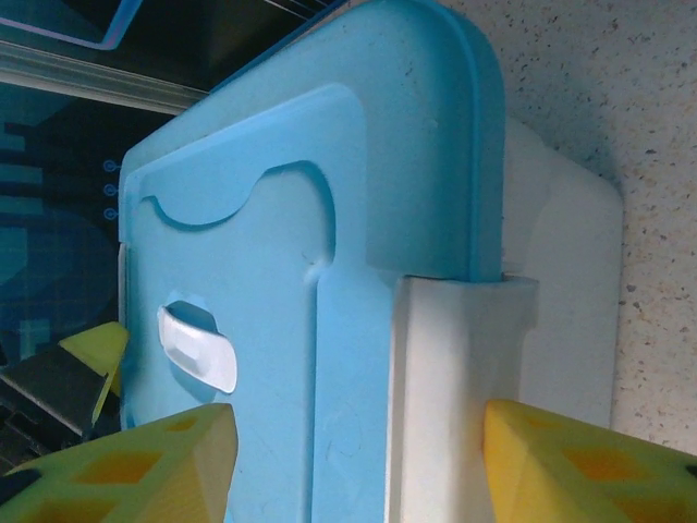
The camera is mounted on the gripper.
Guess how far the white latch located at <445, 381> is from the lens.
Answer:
9.4 centimetres
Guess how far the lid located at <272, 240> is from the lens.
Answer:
15.4 centimetres
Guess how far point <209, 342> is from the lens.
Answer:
20.4 centimetres
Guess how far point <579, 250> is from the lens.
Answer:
17.9 centimetres
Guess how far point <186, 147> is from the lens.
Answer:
22.3 centimetres
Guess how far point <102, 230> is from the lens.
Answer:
64.6 centimetres
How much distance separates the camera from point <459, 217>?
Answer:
9.5 centimetres
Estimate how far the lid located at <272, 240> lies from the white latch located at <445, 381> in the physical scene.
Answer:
8.5 centimetres
